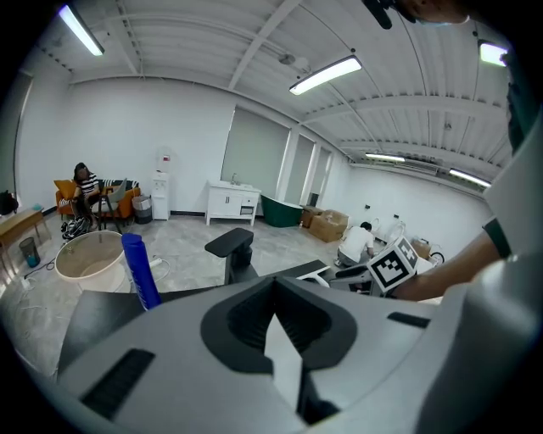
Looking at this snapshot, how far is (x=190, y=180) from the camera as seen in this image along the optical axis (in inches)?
86.95

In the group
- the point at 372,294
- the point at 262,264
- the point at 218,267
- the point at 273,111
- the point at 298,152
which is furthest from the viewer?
the point at 298,152

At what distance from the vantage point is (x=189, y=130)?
1.870m

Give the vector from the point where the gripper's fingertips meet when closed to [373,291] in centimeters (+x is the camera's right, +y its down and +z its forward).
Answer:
(18.8, 9.1, 7.7)

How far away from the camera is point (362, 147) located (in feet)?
9.459

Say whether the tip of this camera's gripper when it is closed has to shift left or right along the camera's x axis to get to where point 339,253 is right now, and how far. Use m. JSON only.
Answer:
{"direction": "right", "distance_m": 1.031}

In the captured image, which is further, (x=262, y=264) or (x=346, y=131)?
(x=346, y=131)

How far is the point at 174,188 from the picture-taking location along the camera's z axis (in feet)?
6.848

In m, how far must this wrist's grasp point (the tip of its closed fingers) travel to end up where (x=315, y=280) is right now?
0.347

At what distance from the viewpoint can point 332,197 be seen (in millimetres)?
4500

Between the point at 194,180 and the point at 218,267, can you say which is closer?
the point at 218,267

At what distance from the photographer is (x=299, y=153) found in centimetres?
334.0

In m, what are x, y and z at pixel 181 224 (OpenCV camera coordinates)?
(-1.586, 0.144, 1.995)

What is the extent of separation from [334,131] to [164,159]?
4038mm

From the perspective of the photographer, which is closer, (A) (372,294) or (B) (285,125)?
(A) (372,294)

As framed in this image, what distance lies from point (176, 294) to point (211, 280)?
107.5cm

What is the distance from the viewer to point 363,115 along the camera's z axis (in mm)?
1840

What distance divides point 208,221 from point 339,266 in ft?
7.836

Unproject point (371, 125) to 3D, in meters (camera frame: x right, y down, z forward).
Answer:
(2.190, -1.997, 2.050)

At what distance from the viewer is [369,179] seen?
12.956 feet

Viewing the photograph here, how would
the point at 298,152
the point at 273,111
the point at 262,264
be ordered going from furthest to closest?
the point at 298,152 > the point at 273,111 > the point at 262,264

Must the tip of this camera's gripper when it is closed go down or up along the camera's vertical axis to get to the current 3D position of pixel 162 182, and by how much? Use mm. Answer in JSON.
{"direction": "up", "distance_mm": 613}

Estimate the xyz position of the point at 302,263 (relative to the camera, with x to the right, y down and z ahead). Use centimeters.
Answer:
(45.4, 70.0, 180.9)

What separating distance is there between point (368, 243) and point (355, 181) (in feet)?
12.249

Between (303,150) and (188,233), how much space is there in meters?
3.463

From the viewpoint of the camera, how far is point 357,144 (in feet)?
9.831

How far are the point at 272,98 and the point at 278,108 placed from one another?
0.843 feet
